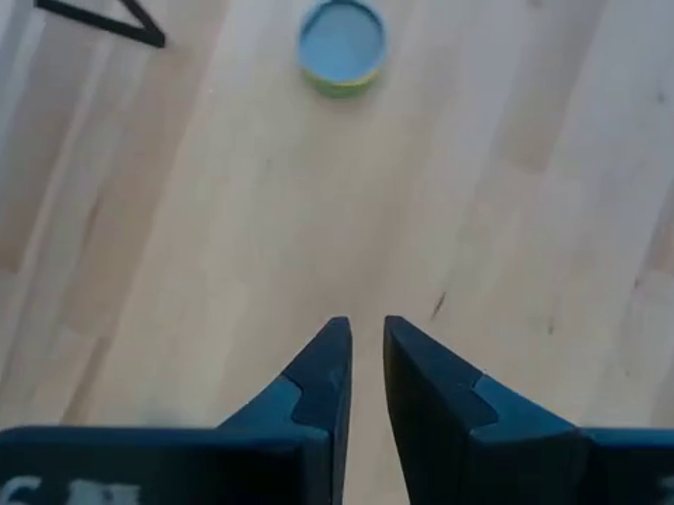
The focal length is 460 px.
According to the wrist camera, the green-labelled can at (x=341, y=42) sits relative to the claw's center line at 9.1 cm up.
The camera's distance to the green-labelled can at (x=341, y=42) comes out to 33.9 cm.
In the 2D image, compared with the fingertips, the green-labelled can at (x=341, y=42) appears higher.
